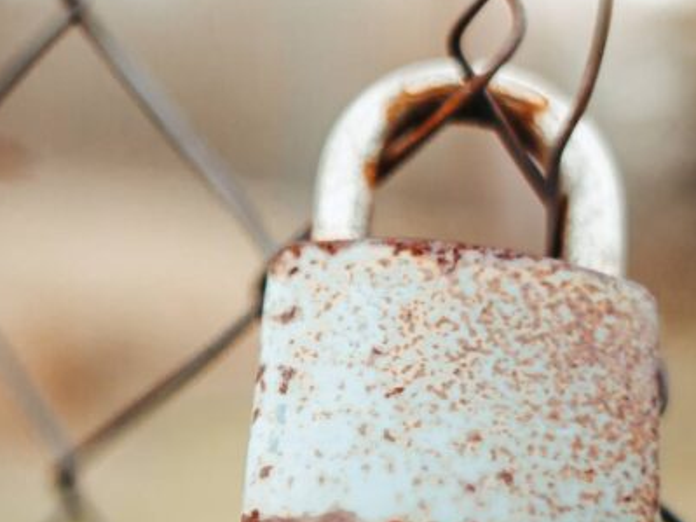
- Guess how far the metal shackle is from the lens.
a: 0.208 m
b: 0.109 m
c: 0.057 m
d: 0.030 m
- a
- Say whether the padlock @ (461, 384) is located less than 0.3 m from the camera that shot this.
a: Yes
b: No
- a
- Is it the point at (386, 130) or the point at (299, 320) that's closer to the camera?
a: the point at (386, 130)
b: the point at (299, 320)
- b
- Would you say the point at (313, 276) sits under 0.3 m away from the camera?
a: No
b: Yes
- b
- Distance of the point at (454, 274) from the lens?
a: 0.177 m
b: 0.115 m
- a
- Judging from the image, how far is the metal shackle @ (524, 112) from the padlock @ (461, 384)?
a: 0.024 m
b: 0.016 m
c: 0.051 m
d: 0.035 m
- c
